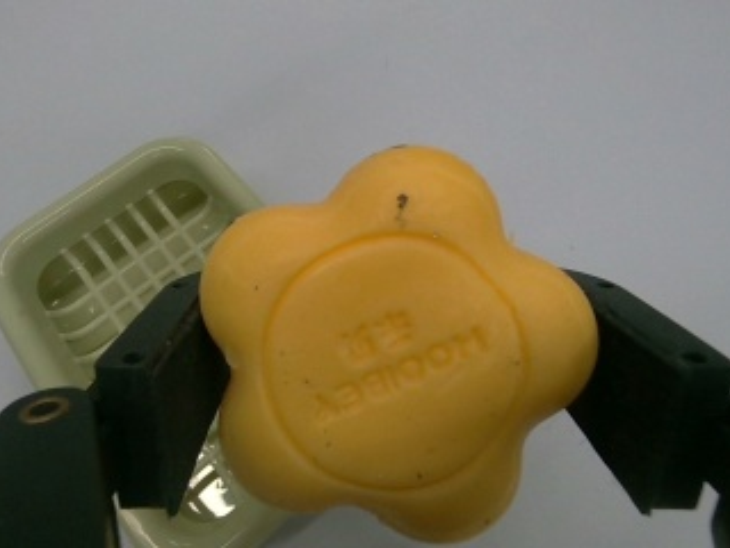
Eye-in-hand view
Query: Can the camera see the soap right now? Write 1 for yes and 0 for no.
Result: 1
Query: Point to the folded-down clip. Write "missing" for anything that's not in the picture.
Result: missing
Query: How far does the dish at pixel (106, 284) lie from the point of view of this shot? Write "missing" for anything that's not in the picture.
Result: 16.2cm
